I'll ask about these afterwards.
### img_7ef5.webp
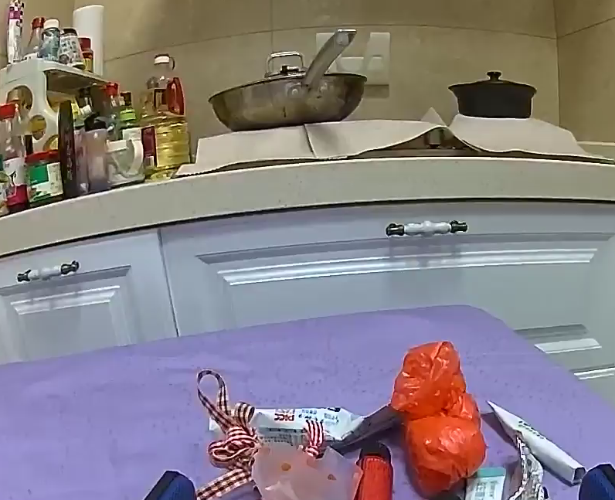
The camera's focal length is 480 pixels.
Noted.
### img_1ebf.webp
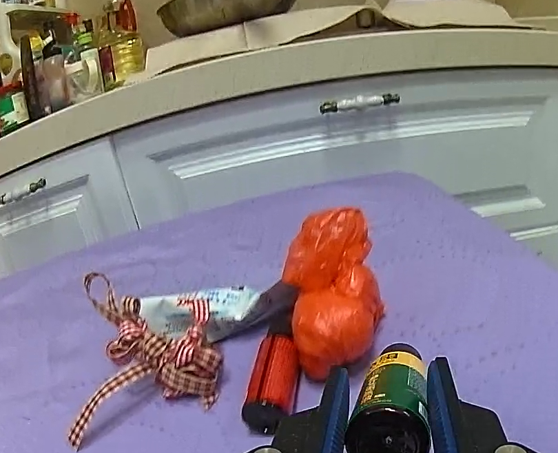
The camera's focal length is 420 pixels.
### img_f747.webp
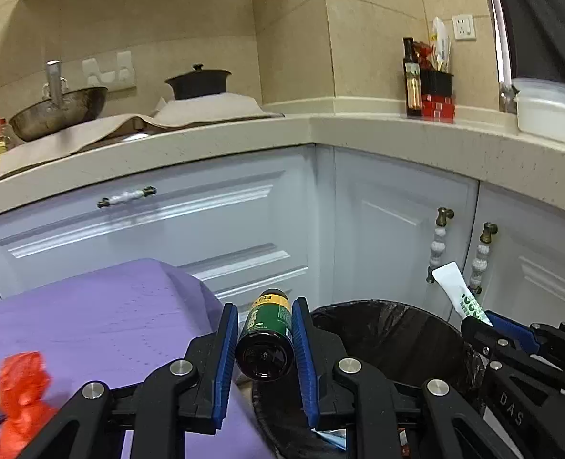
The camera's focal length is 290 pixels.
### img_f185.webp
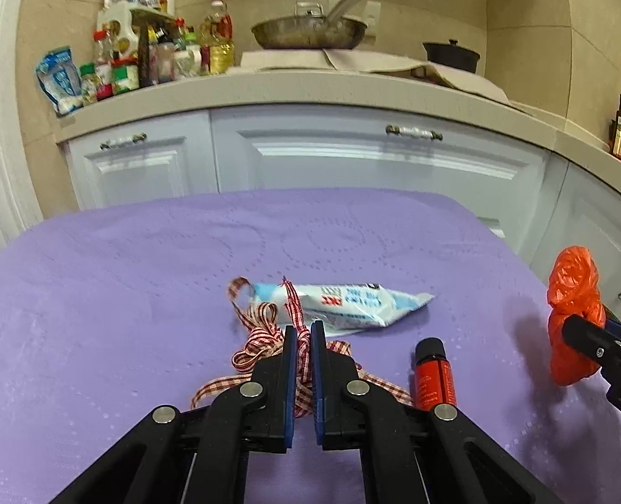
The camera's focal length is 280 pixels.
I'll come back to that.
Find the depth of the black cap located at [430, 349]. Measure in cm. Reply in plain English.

Roughly 15.4 centimetres.

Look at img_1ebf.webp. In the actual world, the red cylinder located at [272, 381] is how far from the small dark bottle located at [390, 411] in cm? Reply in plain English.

Just about 10.9 centimetres.

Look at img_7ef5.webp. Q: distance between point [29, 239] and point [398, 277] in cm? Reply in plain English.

They're about 59.2 centimetres apart.

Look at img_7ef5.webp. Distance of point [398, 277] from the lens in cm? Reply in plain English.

Point [398, 277] sits about 70.1 centimetres away.

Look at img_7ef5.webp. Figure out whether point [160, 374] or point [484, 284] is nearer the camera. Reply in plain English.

Closer: point [160, 374]

